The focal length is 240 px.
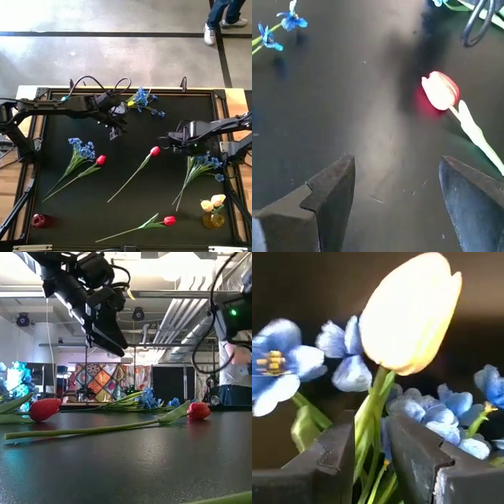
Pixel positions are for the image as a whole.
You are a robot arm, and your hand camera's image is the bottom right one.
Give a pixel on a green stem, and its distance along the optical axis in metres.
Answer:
(371,419), 0.114 metres

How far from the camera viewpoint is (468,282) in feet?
0.424

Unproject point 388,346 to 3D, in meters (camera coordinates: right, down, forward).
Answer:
(0.004, -0.013, 0.098)

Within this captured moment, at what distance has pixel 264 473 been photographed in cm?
3.4

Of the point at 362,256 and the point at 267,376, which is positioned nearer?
the point at 267,376

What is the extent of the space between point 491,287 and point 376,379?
0.083 m

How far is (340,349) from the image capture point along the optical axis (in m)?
0.100

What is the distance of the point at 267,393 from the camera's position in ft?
0.267

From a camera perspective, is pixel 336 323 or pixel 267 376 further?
pixel 336 323

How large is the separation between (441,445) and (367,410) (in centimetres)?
4.6

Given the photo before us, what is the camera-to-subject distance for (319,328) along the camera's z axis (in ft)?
0.364

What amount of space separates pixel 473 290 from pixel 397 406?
75 mm

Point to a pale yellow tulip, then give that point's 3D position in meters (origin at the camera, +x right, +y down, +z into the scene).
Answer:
(410, 312), at (0.013, -0.025, 0.095)

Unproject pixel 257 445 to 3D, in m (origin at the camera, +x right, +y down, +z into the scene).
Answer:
(-0.063, 0.035, 0.120)

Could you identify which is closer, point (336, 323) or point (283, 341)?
point (283, 341)

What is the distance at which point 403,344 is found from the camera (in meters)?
0.098

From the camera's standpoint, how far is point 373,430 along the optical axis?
4.54 inches

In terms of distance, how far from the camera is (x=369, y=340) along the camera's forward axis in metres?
0.098

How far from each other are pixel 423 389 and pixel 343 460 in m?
0.084
